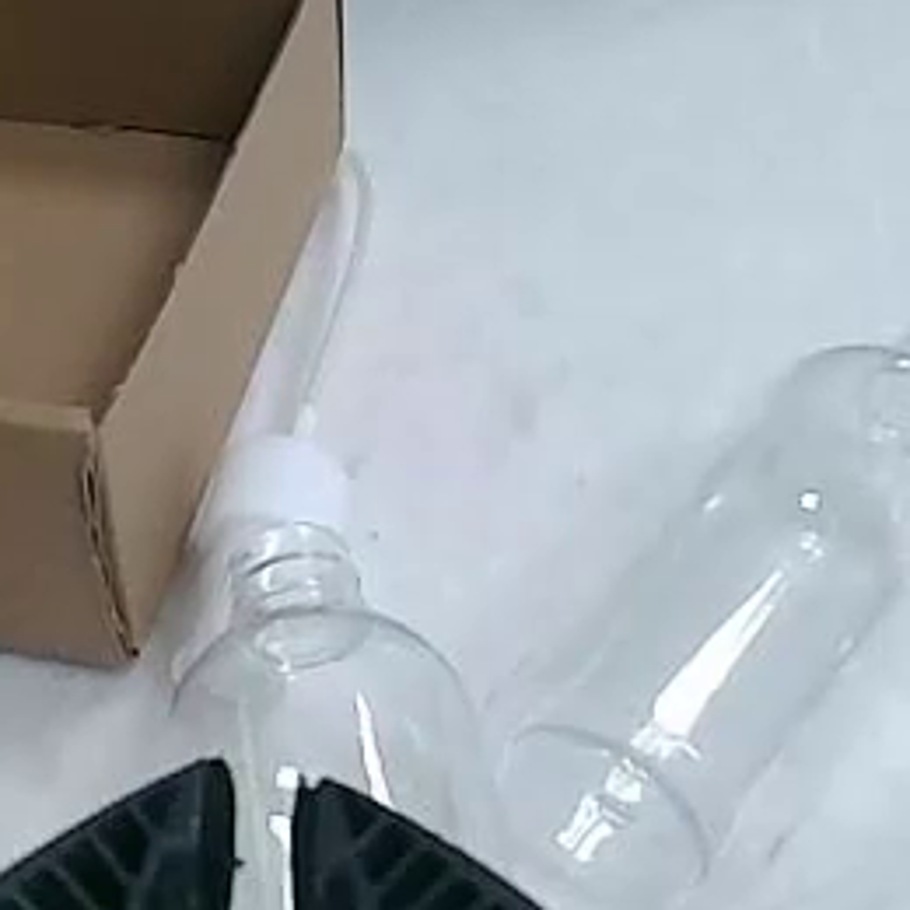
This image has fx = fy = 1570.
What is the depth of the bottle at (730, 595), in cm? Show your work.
Physical size ~ 4.2 cm
Endpoints: (659, 543), (843, 677)
Size in pixels = sqrt((843 - 659)**2 + (677 - 543)**2) = 228 px
Depth = focal length * physical size / size in pixels = 1570 * 4.2 / 228 = 28.9 cm
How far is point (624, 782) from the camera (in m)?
0.260
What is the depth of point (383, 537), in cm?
30.3
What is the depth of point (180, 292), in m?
0.262
